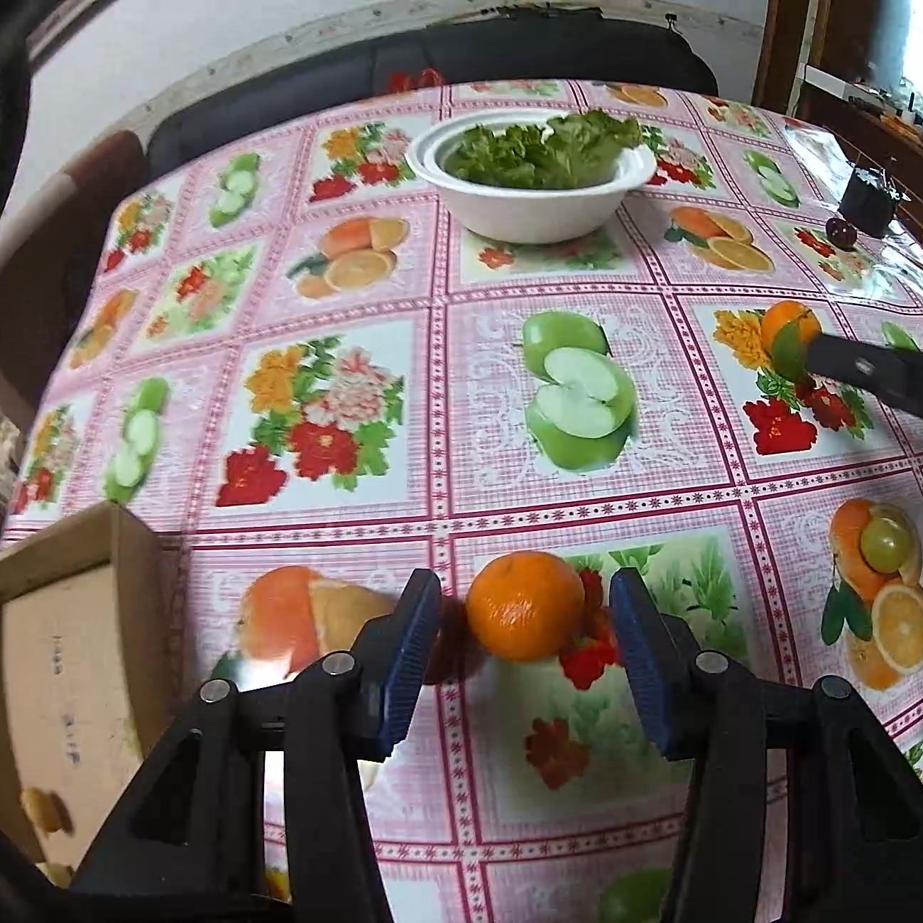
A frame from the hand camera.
- Facing the camera, which way do I nudge the orange at (525, 605) so it gets nearer the green grape at (885, 540), my right or left?
= left
- A person stands opposite the camera, facing it. Is 'reach left from the green grape at (885, 540)' the right advice for getting the orange at (525, 605)?
= no
